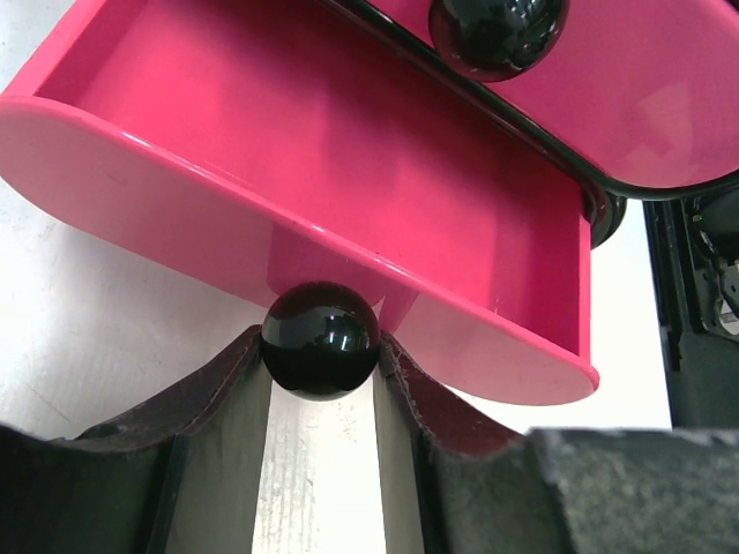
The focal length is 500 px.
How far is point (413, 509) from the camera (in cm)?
6.8
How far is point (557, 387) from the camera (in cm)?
15.8
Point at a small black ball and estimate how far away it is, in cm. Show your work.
Location: (320, 331)
Opposite edges: (261, 341), (379, 341)
Apparent span = 379 - 261 = 118 px
True span ≈ 3.0 cm
Distance from the camera = focal length × true span / apparent span = 500 × 3.0 / 118 = 12.7 cm
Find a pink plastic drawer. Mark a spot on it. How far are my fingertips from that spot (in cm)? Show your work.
Where the fingertips would meet: at (322, 340), depth ≈ 14.9 cm
Pink plastic drawer: at (215, 129), depth ≈ 16.1 cm
Forward = object depth - fingertip depth = 16.1 - 14.9 = 1.2 cm
Right of the fingertips ≈ -3.5 cm
Down from the fingertips ≈ -6.6 cm
Total distance = √(forward² + right² + down²) = √(1.2² + (-3.5)² + (-6.6)²) = 7.6 cm
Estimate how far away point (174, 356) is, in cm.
21.4
